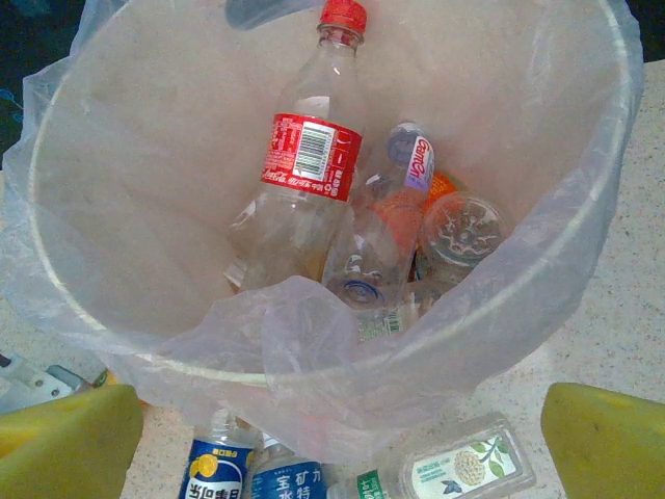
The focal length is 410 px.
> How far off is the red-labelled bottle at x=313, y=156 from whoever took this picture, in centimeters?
About 25.3 cm from the camera.
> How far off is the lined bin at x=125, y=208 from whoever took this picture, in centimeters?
About 23.3 cm from the camera.
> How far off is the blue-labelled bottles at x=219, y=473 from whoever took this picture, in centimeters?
About 34.5 cm from the camera.
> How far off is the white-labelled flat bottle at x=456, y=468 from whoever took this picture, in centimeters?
About 31.0 cm from the camera.
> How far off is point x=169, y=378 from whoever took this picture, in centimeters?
About 13.2 cm from the camera.
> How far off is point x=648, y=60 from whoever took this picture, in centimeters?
About 49.3 cm from the camera.
